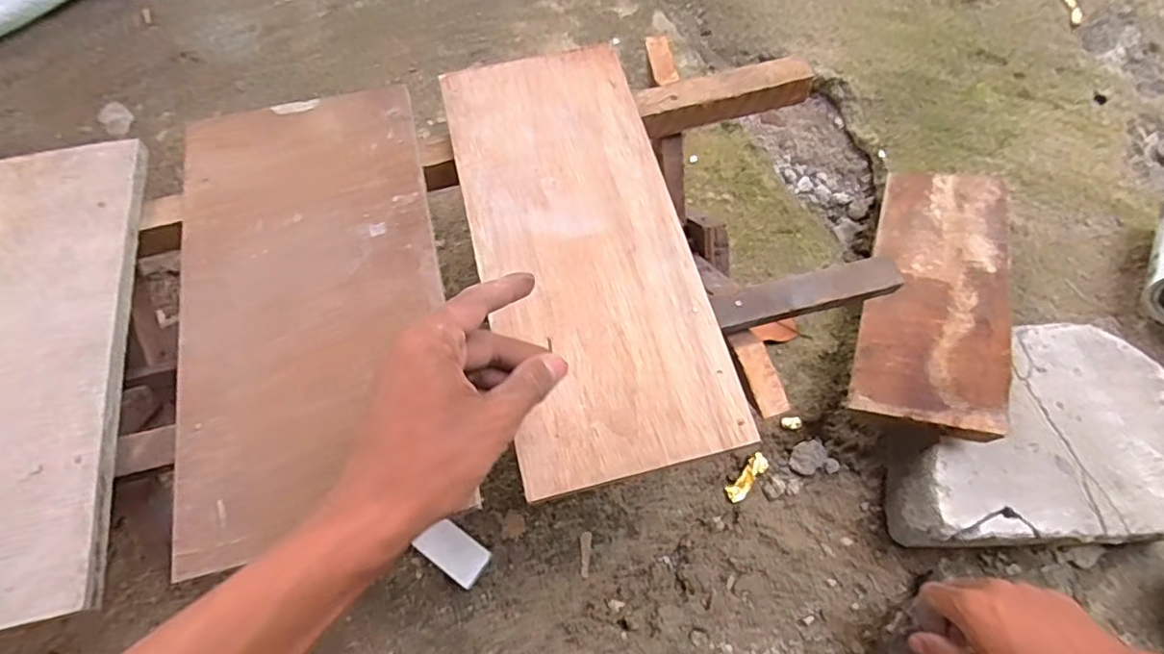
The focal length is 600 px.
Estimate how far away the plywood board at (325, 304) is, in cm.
41.6
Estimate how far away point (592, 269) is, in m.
0.425
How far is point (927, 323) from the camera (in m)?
0.585
